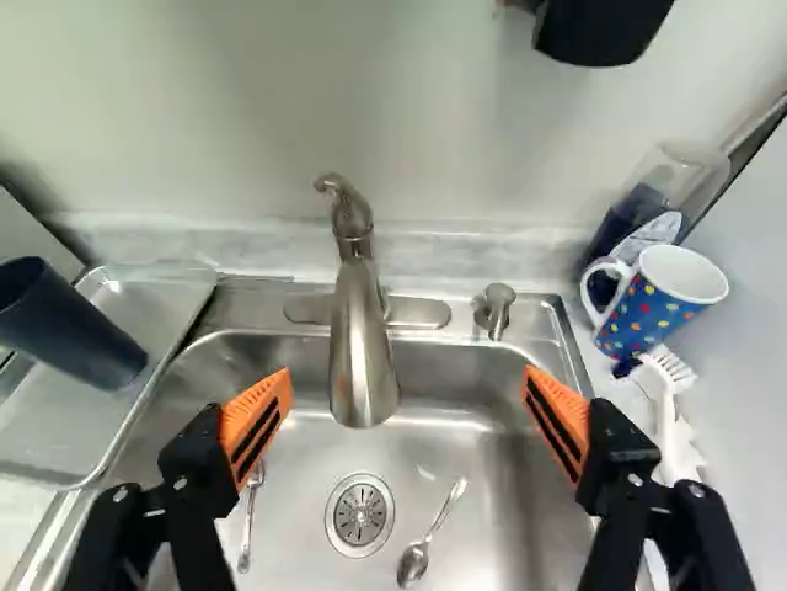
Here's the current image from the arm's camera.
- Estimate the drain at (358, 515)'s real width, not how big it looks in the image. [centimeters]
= 11.5
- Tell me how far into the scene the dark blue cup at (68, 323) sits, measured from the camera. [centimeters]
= 30.6
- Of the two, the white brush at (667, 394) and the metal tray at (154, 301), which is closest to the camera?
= white brush
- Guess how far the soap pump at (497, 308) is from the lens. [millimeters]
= 418
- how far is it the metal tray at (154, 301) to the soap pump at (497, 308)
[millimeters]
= 544
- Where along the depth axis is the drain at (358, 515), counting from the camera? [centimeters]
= 47.8
